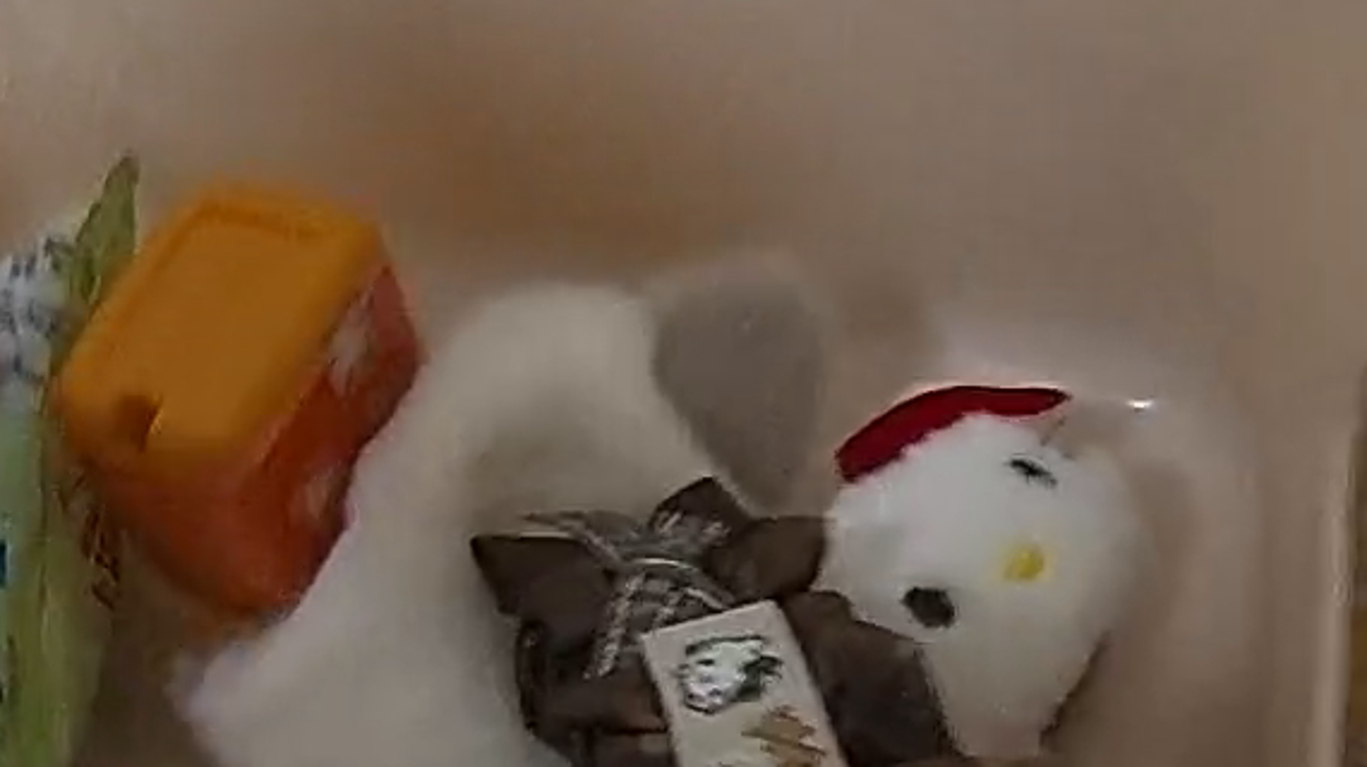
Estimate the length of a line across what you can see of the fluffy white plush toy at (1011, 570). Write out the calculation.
Actual size ≈ 5.1 cm
Edges: (881, 416), (1088, 662)
Size in the image = √((1088 - 881)² + (662 - 416)²) = 322 px
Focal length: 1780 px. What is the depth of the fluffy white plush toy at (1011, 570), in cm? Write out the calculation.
Distance = focal length × actual size / size in the image = 1780 × 5.1 / 322 = 28.2 cm
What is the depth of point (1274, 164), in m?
0.27
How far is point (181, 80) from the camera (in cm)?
31.6
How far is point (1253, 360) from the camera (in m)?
0.29
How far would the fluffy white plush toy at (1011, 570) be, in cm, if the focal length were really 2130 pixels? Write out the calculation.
Distance = focal length × actual size / size in the image = 2130 × 5.1 / 322 = 33.7 cm
